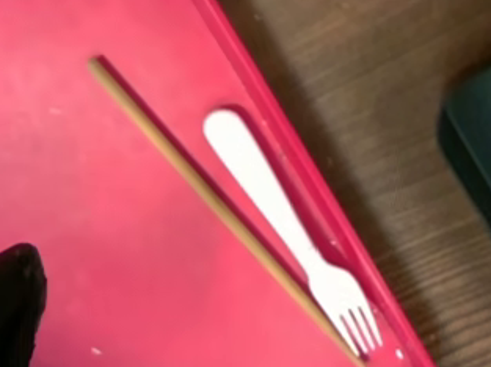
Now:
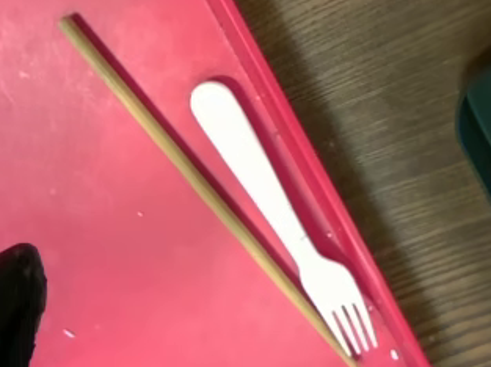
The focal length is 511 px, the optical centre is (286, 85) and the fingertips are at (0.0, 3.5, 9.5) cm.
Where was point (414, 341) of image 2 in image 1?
[417, 339]
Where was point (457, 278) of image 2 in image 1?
[451, 278]
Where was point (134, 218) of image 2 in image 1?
[154, 236]
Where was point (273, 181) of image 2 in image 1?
[281, 196]
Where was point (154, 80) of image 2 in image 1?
[171, 111]
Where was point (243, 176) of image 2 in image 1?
[253, 193]
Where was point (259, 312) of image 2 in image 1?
[272, 319]
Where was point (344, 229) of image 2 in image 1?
[346, 237]
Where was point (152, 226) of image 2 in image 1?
[171, 243]
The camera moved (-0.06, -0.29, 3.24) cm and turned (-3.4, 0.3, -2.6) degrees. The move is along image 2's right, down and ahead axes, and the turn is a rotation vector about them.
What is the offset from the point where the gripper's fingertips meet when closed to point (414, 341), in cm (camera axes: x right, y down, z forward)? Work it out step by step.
Same point in image 1: (417, 339)
Lens distortion: small
With the camera's turn undone = (417, 339) rotated by (3.4, -0.3, 2.6) degrees = (400, 307)
Parallax in y = 307 - 341 = -34 px
Pixels from centre = 307 - 85 = 222 px
Depth = (focal length * move down - pixels from centre * move ahead) / parallax = (511 * (-0.29) - 222 * 3.24) / (-34) = (-148.19 - 719.28) / (-34) = -867.47 / (-34) = 25.5 cm
Right of the camera ~ 6.5 cm
Down from the camera ~ 12.9 cm
Offset = (right, down, depth) - fingertips = (6.5, 12.9, 25.5) - (0.0, 3.5, 9.5) = (6.5, 9.4, 16.0) cm
Between the fingers? no
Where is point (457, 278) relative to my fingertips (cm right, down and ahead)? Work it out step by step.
Same point in image 1: (451, 278)
Lens distortion: small
With the camera's turn undone = (451, 278) rotated by (3.4, -0.3, 2.6) degrees = (437, 251)
Parallax in y = 251 - 278 = -27 px
Pixels from centre = 251 - 85 = 166 px
Depth = (focal length * move down - pixels from centre * move ahead) / parallax = (511 * (-0.29) - 166 * 3.24) / (-27) = (-148.19 - 537.84) / (-27) = -686.03 / (-27) = 25.4 cm
Right of the camera = (x - centre x) * depth / focal length = (457 - 286) * 25.4 / 511 = 8.5 cm
Down from the camera = (y - centre y) * depth / focal length = (278 - 85) * 25.4 / 511 = 9.6 cm
Offset = (right, down, depth) - fingertips = (8.5, 9.6, 25.4) - (0.0, 3.5, 9.5) = (8.5, 6.1, 15.9) cm
Between the fingers? no
